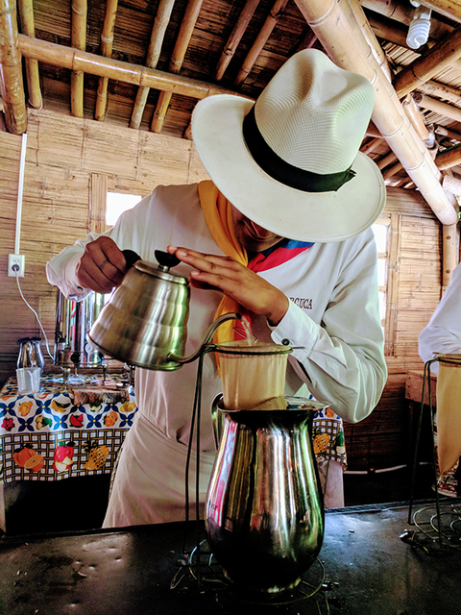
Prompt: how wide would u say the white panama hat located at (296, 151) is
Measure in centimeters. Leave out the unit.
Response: 31.2

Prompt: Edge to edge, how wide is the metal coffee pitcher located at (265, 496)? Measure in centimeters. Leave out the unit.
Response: 13.6

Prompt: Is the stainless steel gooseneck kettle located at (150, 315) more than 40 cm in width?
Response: no

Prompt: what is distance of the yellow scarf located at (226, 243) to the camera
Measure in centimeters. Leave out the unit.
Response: 96.2

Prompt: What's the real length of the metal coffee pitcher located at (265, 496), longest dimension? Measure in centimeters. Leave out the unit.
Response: 21.4

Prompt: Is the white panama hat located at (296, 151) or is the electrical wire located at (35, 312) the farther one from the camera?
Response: electrical wire

